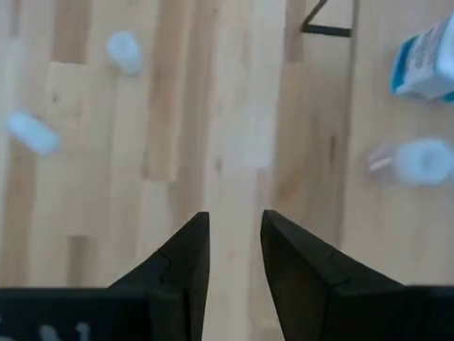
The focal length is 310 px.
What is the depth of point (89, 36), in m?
0.405
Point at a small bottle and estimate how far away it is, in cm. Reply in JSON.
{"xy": [414, 164], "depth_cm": 21.8}
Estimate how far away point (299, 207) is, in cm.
41.7
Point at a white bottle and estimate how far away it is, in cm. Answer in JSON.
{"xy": [447, 57], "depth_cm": 21.3}
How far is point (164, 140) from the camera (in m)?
0.409
